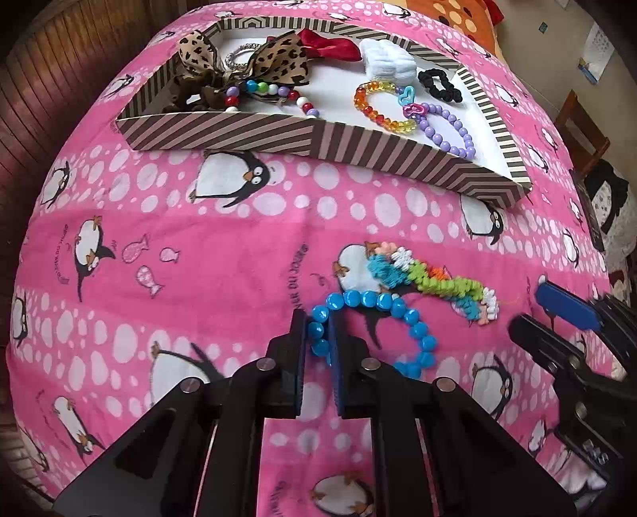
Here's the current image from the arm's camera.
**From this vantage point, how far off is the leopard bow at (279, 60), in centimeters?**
14.4 centimeters

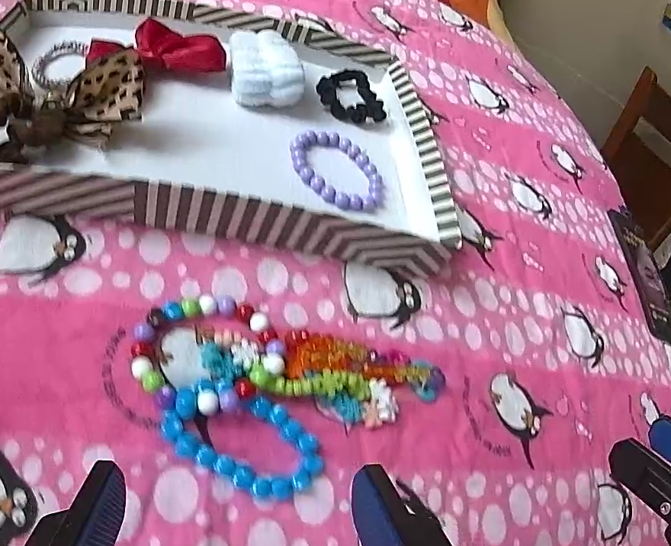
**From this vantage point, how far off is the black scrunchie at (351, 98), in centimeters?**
38.7 centimeters

